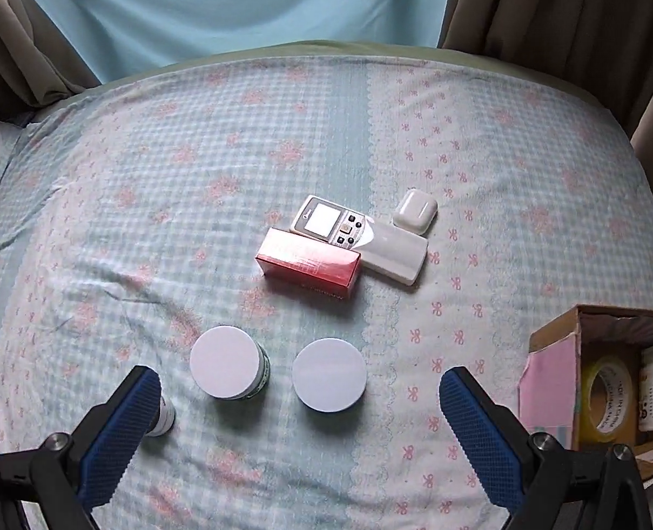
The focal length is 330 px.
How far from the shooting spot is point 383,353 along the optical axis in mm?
326

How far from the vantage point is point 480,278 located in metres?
0.347

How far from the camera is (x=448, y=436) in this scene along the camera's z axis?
0.932 feet

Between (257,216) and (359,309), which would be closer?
(359,309)

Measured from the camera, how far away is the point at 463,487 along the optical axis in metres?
0.258

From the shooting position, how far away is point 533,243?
0.357 meters

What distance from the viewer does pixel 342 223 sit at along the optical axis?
1.215ft

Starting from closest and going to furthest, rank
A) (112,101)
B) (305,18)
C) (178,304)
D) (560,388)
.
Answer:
(560,388)
(178,304)
(112,101)
(305,18)

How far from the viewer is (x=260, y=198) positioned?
407 millimetres

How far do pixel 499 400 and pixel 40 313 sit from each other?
61.2 centimetres

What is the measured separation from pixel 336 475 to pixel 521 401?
203 mm

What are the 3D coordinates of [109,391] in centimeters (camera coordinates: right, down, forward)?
(-25.5, 15.1, 31.3)

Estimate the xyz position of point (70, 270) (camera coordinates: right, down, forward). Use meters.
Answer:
(-0.373, 0.005, 0.382)

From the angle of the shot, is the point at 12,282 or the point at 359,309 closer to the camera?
the point at 359,309

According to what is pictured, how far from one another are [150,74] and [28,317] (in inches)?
22.31

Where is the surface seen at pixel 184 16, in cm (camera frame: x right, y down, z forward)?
(-36.6, -69.0, 66.0)

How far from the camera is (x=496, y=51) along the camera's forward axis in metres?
0.557

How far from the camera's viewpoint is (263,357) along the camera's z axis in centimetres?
30.3

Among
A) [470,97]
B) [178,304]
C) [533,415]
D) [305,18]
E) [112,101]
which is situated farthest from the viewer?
[305,18]

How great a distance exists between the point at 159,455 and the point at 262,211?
0.312 m

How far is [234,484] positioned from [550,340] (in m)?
0.343

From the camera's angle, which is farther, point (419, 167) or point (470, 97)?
point (470, 97)

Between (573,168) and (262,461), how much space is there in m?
0.582
